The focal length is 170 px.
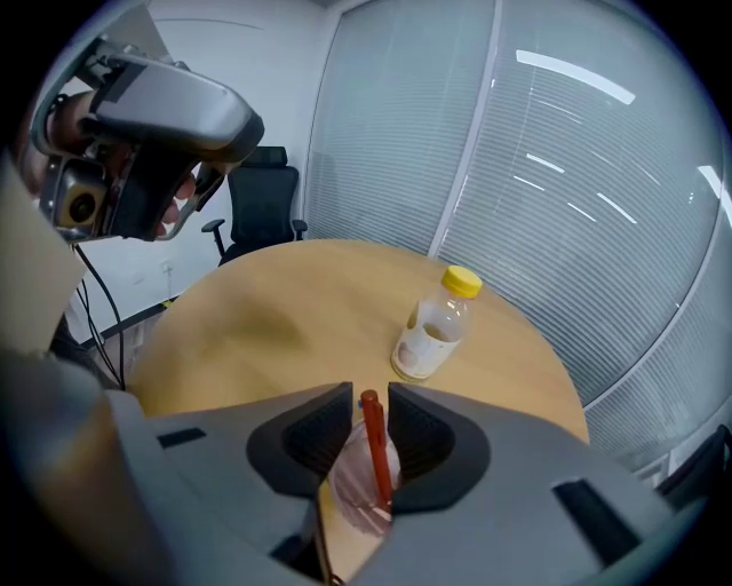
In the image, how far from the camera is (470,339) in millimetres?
351

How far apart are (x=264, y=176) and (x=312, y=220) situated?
492 millimetres

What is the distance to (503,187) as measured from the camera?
1.586 ft

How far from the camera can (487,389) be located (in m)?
0.250

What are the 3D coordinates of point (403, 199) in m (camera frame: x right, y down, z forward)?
(0.176, -0.466, 0.774)

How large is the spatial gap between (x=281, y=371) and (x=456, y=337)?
0.231m

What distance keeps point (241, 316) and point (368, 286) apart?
29.0cm

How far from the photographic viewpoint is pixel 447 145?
54.8cm

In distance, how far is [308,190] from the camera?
1204 mm

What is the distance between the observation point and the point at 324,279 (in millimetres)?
418

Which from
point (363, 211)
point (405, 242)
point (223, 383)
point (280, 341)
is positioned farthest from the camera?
point (363, 211)

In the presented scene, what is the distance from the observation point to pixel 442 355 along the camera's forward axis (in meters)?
0.196

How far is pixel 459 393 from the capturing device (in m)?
0.239

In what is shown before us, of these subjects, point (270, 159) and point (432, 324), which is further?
point (270, 159)

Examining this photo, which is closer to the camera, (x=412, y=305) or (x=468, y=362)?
(x=468, y=362)

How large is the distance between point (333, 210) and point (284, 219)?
1.455 ft

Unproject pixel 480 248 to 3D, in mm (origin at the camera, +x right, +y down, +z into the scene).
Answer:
(469, -190, 626)

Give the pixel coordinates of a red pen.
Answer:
[373,444]
